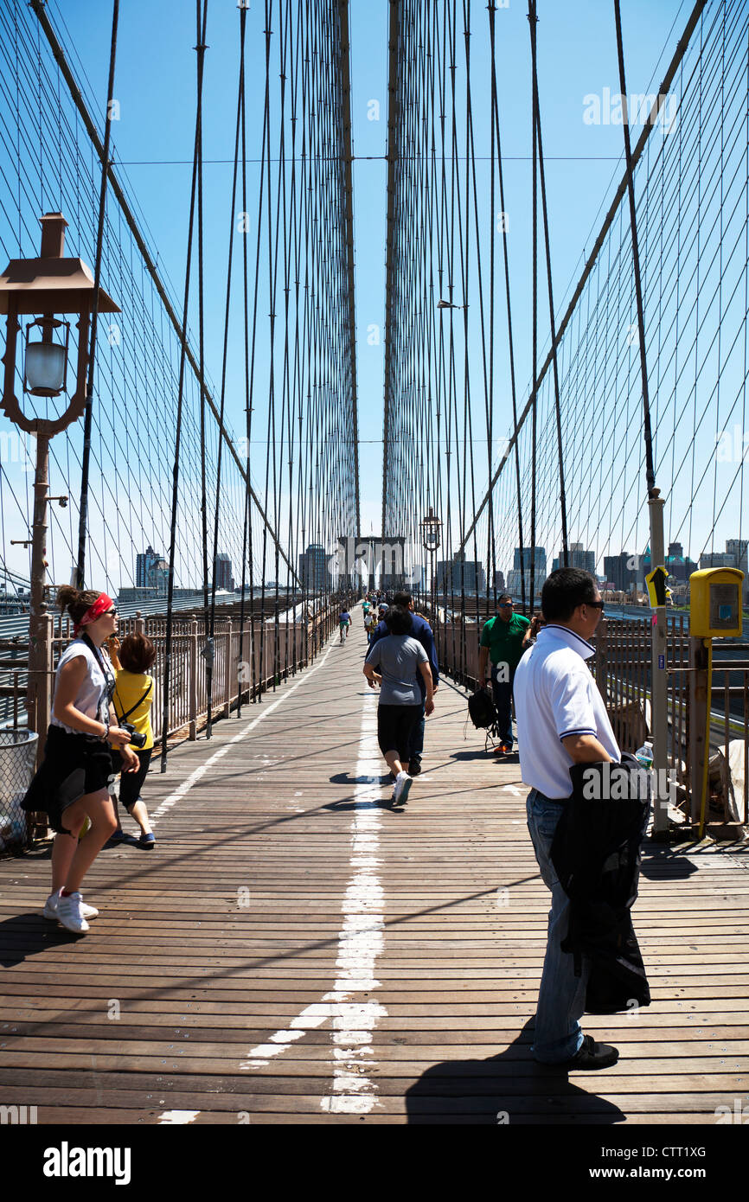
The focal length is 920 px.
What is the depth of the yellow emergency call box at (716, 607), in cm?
423.8
